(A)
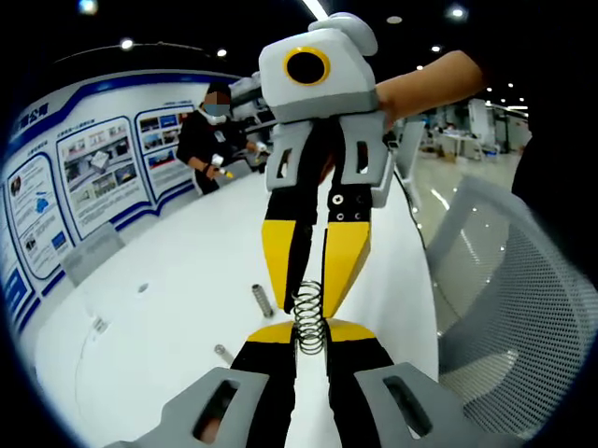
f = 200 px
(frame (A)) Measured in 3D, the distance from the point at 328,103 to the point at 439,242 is 30.6 cm.
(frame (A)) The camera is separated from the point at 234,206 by 80.4 cm.
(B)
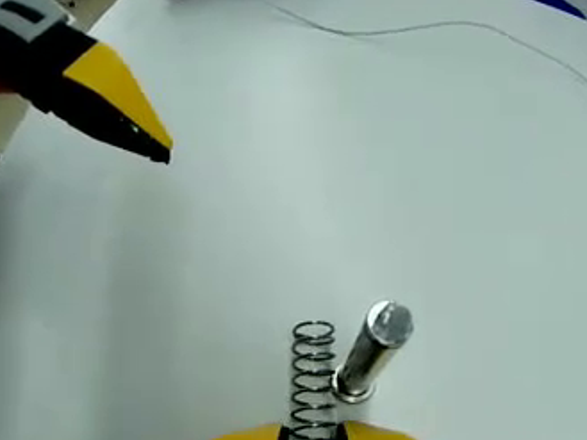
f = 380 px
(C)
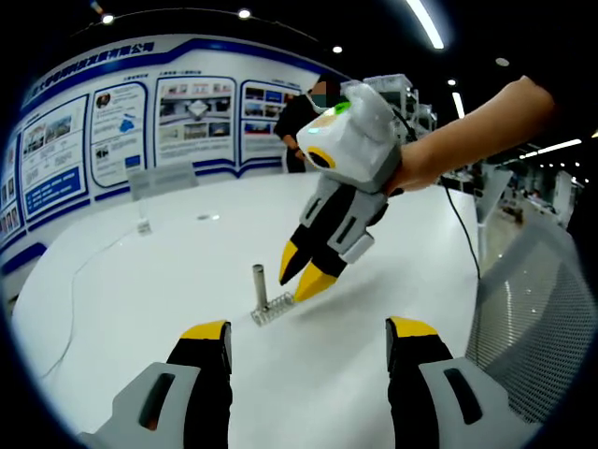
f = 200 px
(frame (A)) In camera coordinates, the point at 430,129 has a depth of 426.8 cm.
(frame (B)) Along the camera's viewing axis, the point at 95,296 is 14.8 cm out.
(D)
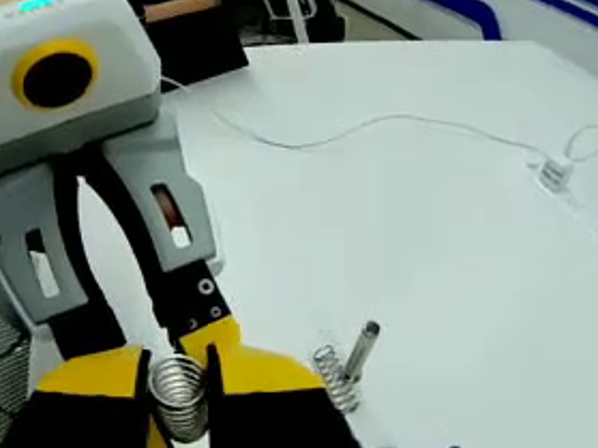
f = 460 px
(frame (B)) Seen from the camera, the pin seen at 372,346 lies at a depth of 8.5 cm.
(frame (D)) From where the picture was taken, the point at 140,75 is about 13.8 cm away.
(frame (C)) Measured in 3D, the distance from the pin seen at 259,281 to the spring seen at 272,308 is 4.3 cm.
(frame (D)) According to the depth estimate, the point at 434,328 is 35.3 cm from the camera.
